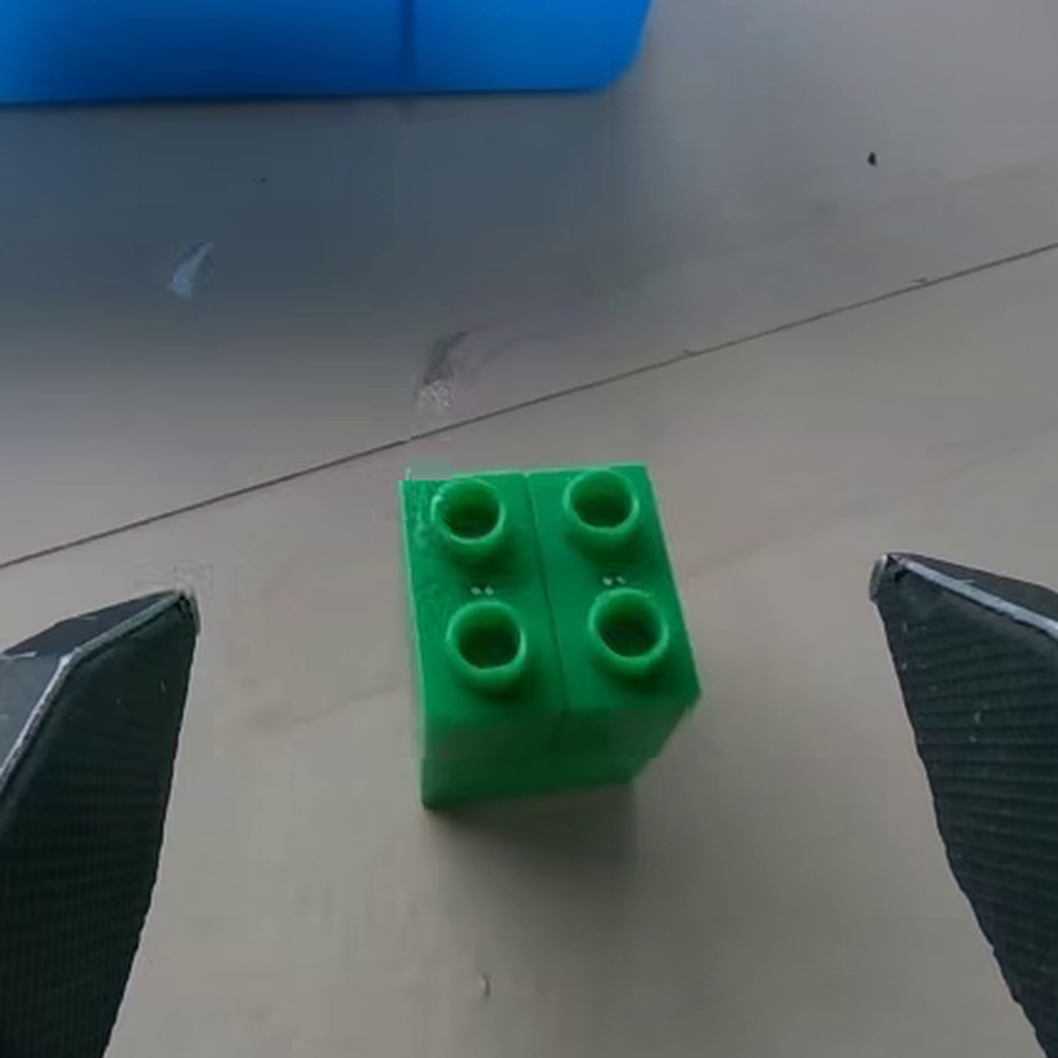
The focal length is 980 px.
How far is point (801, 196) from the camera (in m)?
0.21
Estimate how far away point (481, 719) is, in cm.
11.1
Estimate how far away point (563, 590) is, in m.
0.12
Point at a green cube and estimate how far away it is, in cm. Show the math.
Pixel: (558, 677)
Endpoints: (414, 642), (683, 623)
Span in pixels = √((683 − 414)² + (642 − 623)²) = 270 px
Physical span ≈ 3.2 cm
Depth = focal length × physical span / span in pixels = 980 × 3.2 / 270 = 11.6 cm
